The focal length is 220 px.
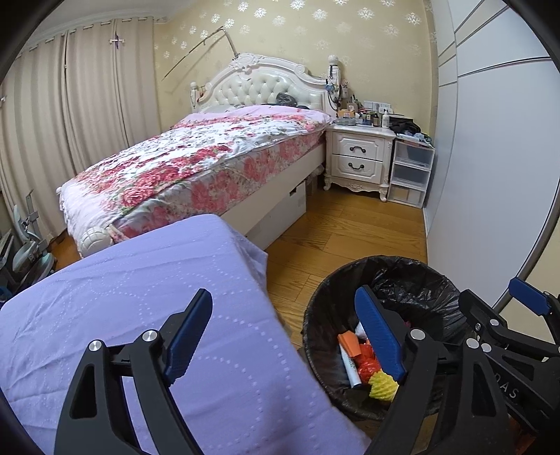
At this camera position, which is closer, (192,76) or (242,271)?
(242,271)

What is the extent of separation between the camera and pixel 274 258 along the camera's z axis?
1183 mm

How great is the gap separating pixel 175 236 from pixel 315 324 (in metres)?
0.254

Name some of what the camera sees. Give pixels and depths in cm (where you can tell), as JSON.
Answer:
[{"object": "purple cloth", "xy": [140, 298], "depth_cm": 21.6}, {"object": "bin", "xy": [385, 261], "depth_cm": 34.2}, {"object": "white wardrobe door", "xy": [490, 175]}, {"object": "yellow foam net", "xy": [383, 385]}, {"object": "white nightstand", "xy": [357, 158], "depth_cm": 149.7}, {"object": "floral cover", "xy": [196, 165], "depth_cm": 66.4}]

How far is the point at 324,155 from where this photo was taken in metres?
1.670

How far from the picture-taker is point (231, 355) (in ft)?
0.537

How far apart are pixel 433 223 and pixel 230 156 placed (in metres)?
1.188

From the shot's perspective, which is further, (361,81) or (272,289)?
(361,81)

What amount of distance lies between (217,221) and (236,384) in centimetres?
26.2

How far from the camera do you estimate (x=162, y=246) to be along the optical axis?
0.297 meters

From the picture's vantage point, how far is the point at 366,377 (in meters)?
0.253

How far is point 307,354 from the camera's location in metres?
0.225

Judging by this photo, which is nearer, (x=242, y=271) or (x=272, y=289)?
(x=242, y=271)

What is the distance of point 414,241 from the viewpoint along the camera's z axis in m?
1.203

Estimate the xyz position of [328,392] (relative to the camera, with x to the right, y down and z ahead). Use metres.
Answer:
(0.050, 0.173, 0.186)

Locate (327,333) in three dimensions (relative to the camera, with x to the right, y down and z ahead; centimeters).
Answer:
(6.9, 15.1, 30.1)

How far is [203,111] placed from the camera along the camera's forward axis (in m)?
2.017

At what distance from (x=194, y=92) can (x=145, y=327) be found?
9.813ft
